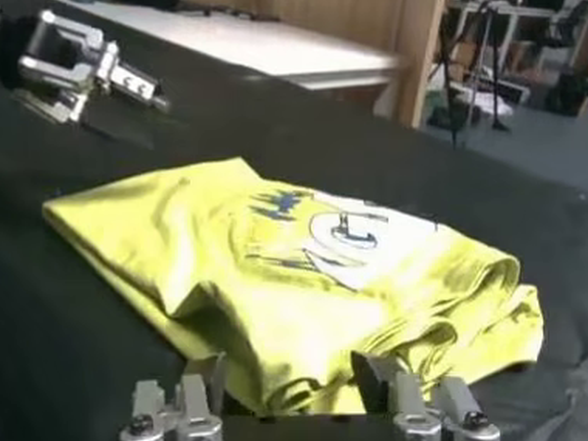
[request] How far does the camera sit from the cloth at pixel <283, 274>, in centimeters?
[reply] 29.4 cm
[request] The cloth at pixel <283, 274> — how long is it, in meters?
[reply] 0.301 m
